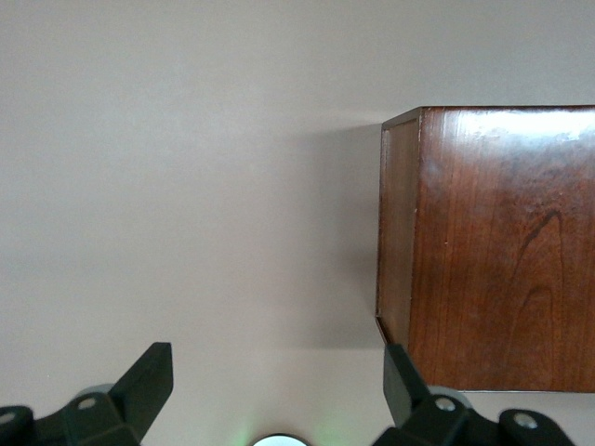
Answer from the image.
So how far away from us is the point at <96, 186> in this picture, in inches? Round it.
25 in
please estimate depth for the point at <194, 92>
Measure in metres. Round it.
0.59 m
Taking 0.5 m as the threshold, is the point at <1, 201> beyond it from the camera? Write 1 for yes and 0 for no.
1
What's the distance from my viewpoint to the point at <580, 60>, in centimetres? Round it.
57 cm
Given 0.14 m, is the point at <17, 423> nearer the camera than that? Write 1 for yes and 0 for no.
1
